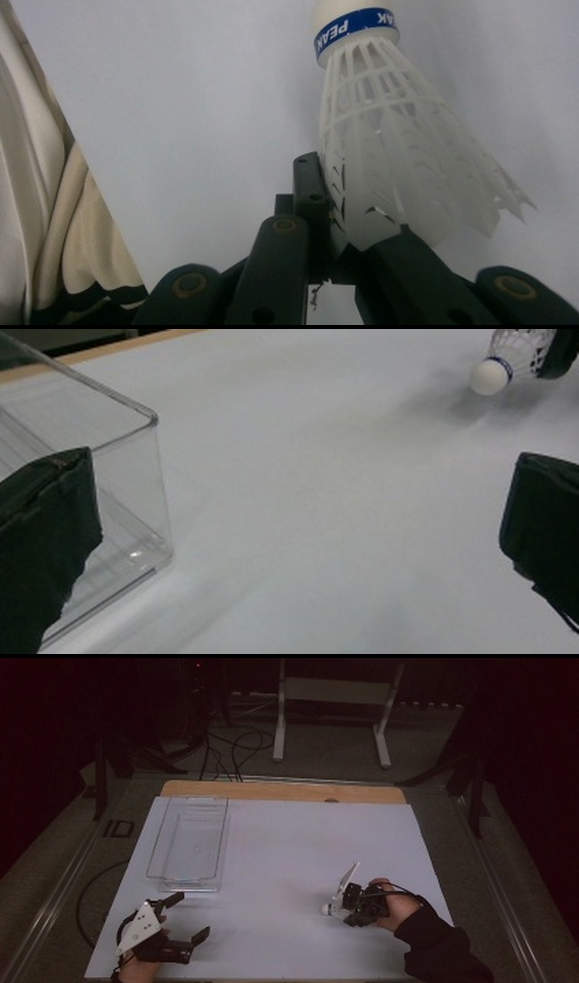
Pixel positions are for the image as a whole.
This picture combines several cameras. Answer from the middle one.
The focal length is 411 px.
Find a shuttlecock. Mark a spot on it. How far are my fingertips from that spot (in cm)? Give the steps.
Where the fingertips would meet: at (298, 474), depth ≈ 11.2 cm
Shuttlecock: at (522, 345), depth ≈ 30.9 cm
Forward = object depth − fingertip depth = 30.9 − 11.2 = 19.7 cm
Right of the fingertips ≈ 19.0 cm
Down from the fingertips ≈ -8.6 cm
Distance = √(forward² + right² + down²) = √(19.7² + 19.0² + (-8.6)²) = 28.7 cm
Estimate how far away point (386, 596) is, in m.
0.19
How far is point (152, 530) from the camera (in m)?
0.19
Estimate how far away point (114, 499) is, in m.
0.16
